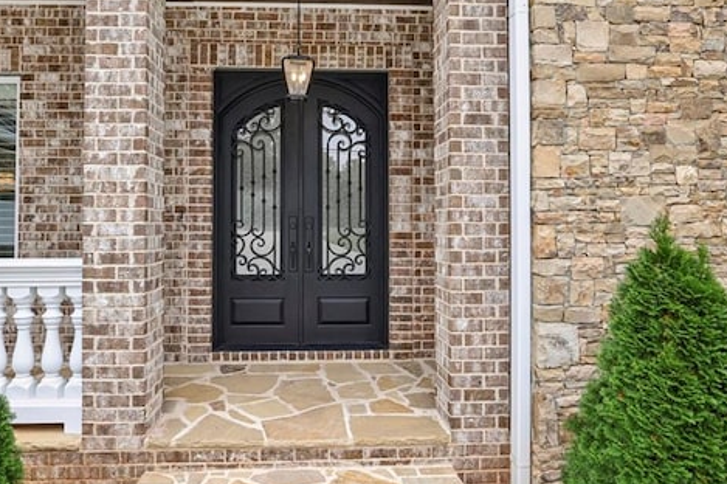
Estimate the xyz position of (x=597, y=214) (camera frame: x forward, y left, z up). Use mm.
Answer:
(3042, -1308, 159)

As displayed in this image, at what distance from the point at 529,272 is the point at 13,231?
4.14 metres

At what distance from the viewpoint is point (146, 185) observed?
2968 millimetres

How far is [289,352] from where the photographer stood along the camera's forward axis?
4.59 meters

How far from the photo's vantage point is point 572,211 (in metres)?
3.02

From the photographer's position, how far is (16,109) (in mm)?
4271

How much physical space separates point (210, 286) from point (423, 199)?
79.4 inches

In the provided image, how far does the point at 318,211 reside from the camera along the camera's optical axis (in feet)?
15.2

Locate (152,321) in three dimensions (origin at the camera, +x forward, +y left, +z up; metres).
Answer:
(3.14, 1.29, -0.48)

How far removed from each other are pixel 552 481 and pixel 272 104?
3.47 meters

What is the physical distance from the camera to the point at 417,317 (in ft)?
15.5

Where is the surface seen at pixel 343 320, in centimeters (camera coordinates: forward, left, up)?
(473, 19, -69)

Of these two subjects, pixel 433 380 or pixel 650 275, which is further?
pixel 433 380

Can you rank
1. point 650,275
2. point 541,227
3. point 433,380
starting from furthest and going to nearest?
point 433,380 > point 541,227 > point 650,275

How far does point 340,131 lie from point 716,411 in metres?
3.35

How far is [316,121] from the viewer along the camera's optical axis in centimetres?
459

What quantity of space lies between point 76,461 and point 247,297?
190 cm

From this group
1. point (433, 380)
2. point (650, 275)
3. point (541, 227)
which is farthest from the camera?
point (433, 380)

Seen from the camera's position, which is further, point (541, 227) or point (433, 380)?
point (433, 380)

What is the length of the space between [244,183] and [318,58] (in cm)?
127

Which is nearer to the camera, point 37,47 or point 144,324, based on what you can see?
point 144,324

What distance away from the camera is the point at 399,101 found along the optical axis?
4.59m

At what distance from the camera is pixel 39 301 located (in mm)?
3916
